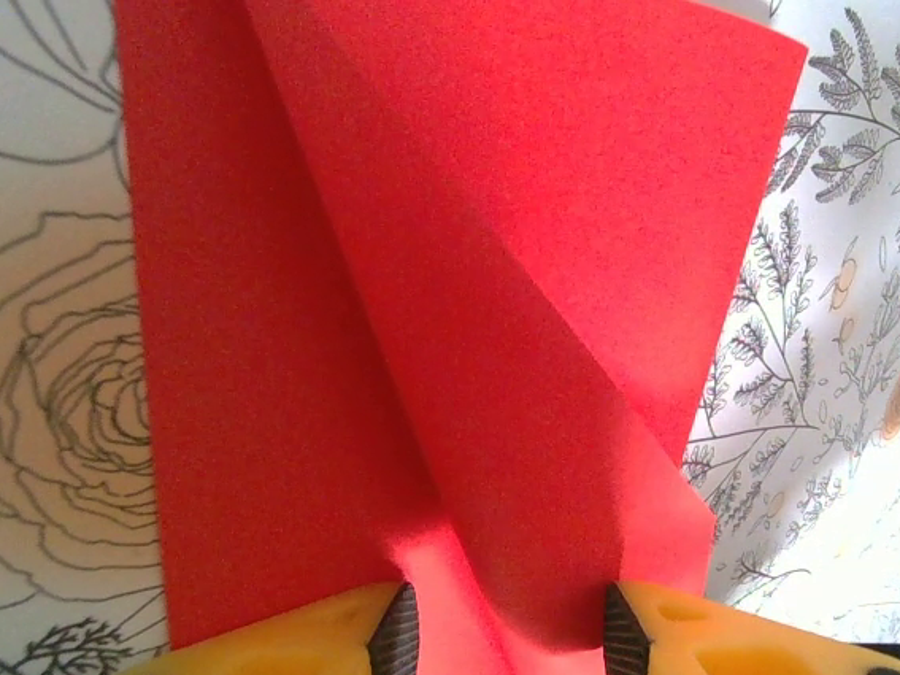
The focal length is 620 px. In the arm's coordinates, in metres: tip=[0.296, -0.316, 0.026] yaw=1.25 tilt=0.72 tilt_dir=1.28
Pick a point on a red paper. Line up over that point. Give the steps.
Red paper: at (535, 173)
Spot straight below the gripper: (509, 608)
Error right in the picture ~ 0.012 m
Error up in the picture ~ 0.061 m
Picture right, in the arm's axes = (cos(yaw), sin(yaw)) = (cos(1.25), sin(1.25)) = (0.315, 0.949)
Picture up, in the arm's axes = (-sin(yaw), cos(yaw)) = (-0.949, 0.315)
Move = error right * picture right + error up * picture up = 0.012 * (0.315, 0.949) + 0.061 * (-0.949, 0.315) = (-0.054, 0.031) m
Target = tip + move = (0.296, -0.316) + (-0.054, 0.031) = (0.242, -0.285) m
Distance to move = sqrt((-0.054)**2 + 0.031**2) = 0.062 m
Already lined up (within 0.02 m)? 0.062 >= 0.02, so no
